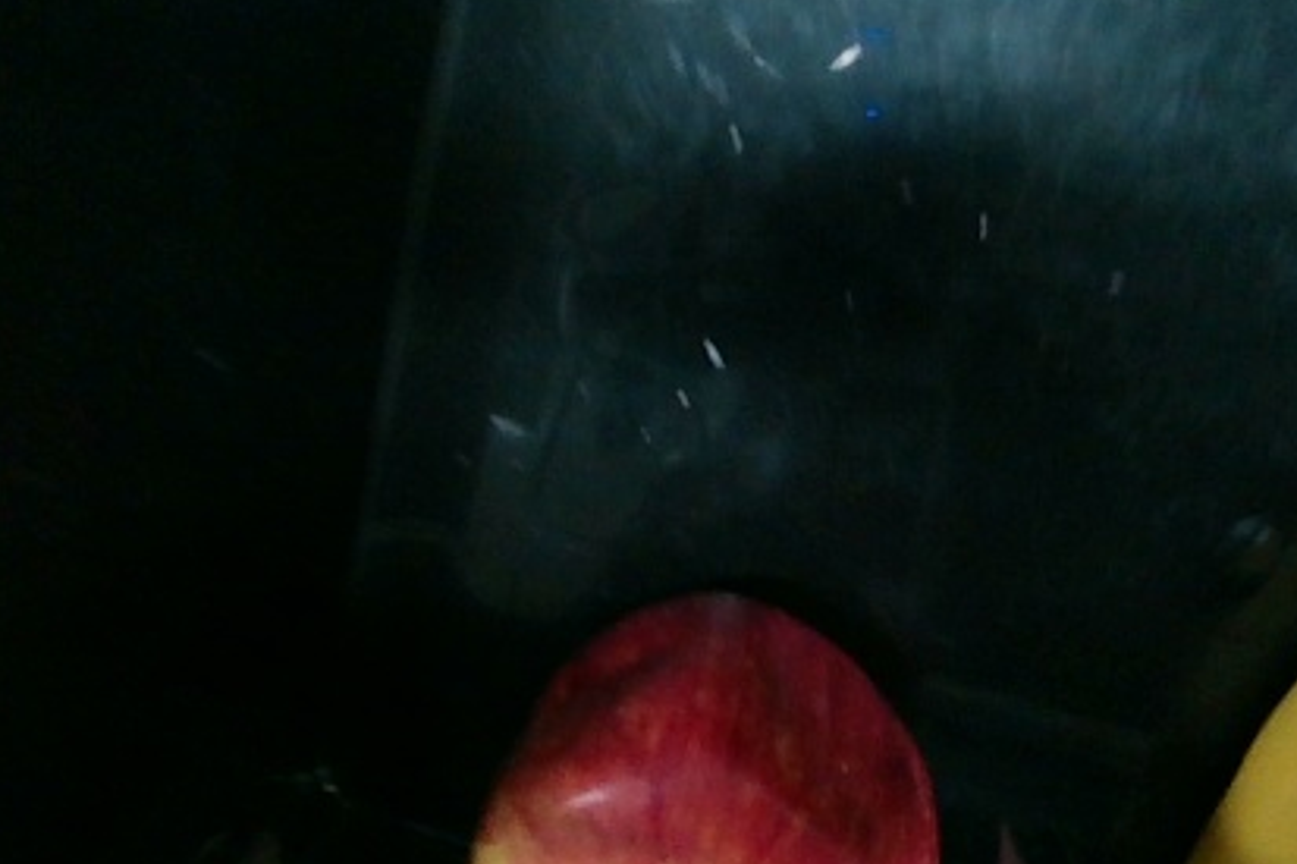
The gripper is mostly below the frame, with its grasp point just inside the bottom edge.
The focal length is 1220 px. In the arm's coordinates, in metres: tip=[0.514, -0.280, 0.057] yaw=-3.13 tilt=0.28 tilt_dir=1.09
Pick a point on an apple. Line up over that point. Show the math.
Apple: pixel (705, 853)
Going straight down, the gripper lands at: (652, 844)
Offset right in the picture: about 0.008 m
Offset up in the picture: about -0.001 m
Picture right, in the arm's axes = (cos(yaw), sin(yaw)) = (cos(-3.13), sin(-3.13)) = (-1.000, -0.012)
Picture up, in the arm's axes = (-sin(yaw), cos(yaw)) = (0.012, -1.000)
Move = offset right * picture right + offset up * picture up = 0.008 * (-1.000, -0.012) + (-0.001) * (0.012, -1.000) = (-0.008, 0.001) m
New position = tip + move = (0.514, -0.280) + (-0.008, 0.001) = (0.506, -0.279) m
Length of the move = sqrt((-0.008)^2 + 0.001^2) = 0.008 m
Lined up before the move (within 0.02 m)? 0.008 < 0.02, so yes
